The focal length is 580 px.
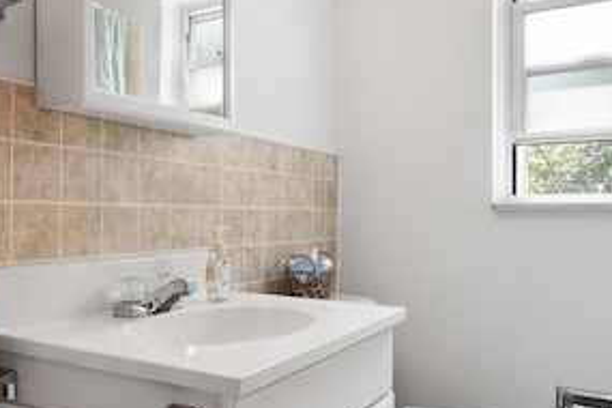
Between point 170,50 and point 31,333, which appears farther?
point 170,50

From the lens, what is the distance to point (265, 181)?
1.81m

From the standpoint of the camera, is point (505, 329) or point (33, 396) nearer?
point (33, 396)

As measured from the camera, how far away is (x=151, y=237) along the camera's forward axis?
1.37 metres

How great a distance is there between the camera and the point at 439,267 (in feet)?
6.82

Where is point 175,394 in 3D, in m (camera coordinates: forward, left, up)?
(0.84, 0.20, -0.28)

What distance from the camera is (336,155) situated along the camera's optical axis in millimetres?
2259

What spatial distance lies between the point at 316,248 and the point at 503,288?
0.64m

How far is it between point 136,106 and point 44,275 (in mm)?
386

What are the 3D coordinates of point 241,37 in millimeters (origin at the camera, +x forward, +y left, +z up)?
(1708, 196, 489)

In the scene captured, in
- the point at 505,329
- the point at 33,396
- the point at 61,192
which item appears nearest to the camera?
the point at 33,396

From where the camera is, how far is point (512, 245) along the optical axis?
6.52 ft

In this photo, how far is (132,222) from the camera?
51.7 inches

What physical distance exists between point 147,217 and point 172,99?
0.28 m

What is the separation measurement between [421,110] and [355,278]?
66 centimetres

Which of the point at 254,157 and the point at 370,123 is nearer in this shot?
the point at 254,157

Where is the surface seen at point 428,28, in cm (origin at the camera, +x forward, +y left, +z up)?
(212, -42, 62)

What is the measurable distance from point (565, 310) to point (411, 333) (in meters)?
0.50

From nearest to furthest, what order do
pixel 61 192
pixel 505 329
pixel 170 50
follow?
pixel 61 192
pixel 170 50
pixel 505 329

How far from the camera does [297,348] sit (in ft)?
3.15

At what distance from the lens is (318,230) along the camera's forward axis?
2116 millimetres

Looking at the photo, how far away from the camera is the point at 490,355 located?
6.57 feet

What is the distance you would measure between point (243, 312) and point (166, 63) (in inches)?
24.1
